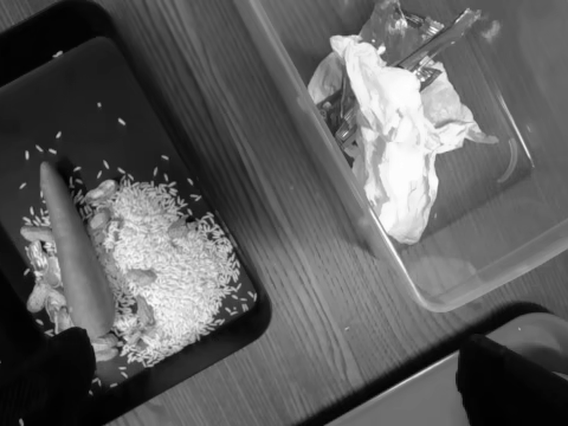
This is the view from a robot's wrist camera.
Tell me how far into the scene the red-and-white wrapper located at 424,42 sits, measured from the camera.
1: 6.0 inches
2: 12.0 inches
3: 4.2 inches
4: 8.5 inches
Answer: 2
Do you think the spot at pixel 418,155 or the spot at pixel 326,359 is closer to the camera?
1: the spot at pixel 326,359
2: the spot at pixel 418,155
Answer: 2
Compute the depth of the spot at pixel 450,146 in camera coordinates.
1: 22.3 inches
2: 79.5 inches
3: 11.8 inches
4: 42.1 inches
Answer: 3
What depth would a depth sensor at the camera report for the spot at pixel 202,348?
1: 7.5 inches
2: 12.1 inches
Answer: 2
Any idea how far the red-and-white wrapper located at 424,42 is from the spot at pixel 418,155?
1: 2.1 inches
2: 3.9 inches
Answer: 2
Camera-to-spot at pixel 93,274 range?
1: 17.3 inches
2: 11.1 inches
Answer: 2
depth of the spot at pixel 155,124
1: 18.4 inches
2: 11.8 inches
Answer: 2
